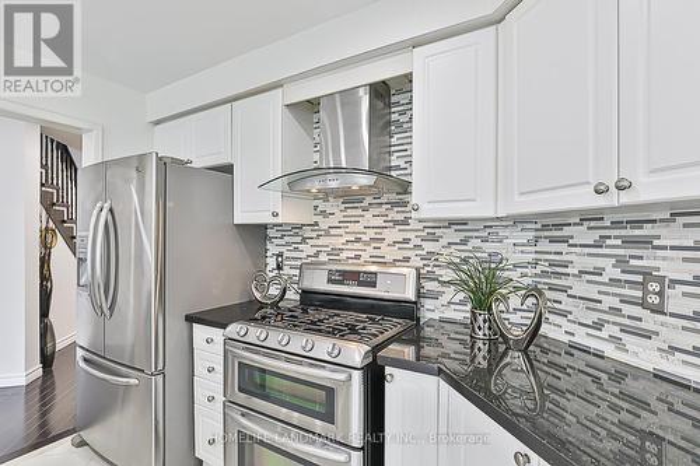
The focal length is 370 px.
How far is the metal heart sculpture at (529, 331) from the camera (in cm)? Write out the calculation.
Opposite edges: (524, 289), (523, 351)
Real size ≈ 23.2 cm
Apparent size = √((524 − 523)² + (351 − 289)²) = 62 px
Distance = focal length × real size / apparent size = 370 × 23.2 / 62 = 138.5 cm
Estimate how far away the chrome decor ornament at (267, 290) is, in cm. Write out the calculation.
Opposite edges: (250, 285), (286, 292)
Real size ≈ 22.7 cm
Apparent size = √((286 − 250)² + (292 − 285)²) = 37 px
Distance = focal length × real size / apparent size = 370 × 22.7 / 37 = 227.0 cm
